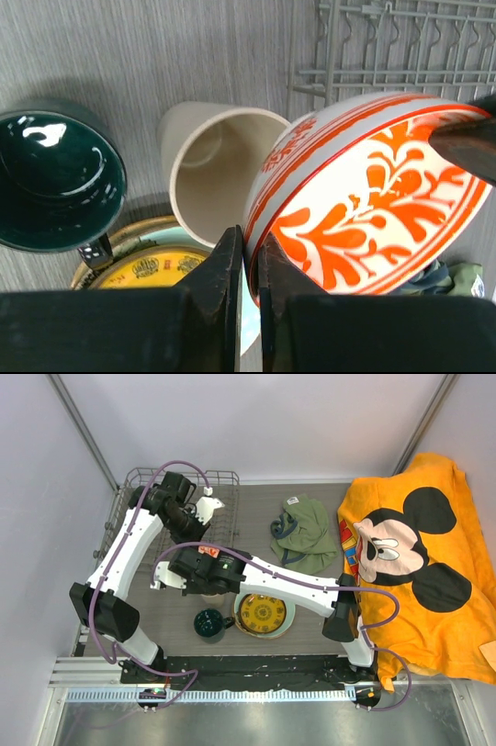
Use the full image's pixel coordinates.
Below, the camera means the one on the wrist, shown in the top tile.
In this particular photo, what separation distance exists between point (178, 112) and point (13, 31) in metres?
0.121

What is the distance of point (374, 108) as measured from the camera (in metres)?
0.118

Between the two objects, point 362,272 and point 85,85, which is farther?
point 85,85

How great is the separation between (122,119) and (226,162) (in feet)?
0.302

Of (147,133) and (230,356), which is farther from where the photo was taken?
(147,133)

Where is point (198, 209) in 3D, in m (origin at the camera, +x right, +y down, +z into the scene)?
(-0.034, 0.016, 0.245)

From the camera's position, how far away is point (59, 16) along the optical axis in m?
0.253

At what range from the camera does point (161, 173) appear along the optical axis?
0.320 metres

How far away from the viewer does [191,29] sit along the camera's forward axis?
0.949 ft

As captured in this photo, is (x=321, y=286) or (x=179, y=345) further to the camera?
(x=321, y=286)

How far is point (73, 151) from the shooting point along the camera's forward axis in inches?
10.96

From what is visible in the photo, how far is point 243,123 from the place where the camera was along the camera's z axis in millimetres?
283

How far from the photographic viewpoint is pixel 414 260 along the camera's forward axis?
180 millimetres

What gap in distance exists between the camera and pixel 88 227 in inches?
9.45

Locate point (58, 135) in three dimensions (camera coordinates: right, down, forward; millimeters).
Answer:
(-141, -37, 270)

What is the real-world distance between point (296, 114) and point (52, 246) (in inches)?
9.32

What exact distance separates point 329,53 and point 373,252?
0.213 metres

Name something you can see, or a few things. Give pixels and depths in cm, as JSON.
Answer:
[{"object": "beige cup", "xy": [207, 169], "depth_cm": 32.5}, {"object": "dark green mug", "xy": [41, 178], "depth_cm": 27.5}, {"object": "bowl", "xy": [376, 202], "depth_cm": 18.5}]
